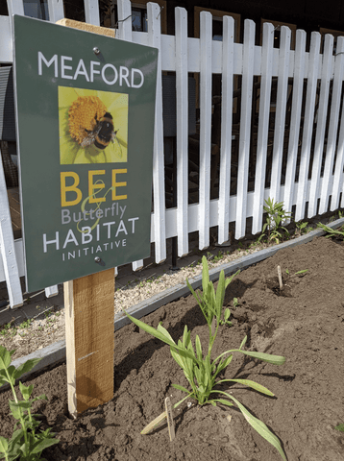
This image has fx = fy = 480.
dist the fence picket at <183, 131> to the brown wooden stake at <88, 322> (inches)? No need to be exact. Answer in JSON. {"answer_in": 32}
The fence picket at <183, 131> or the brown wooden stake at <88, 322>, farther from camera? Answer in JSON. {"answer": "fence picket"}
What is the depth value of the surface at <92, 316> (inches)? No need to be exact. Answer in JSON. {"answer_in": 37}
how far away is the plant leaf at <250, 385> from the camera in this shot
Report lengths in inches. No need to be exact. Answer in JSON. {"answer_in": 37}
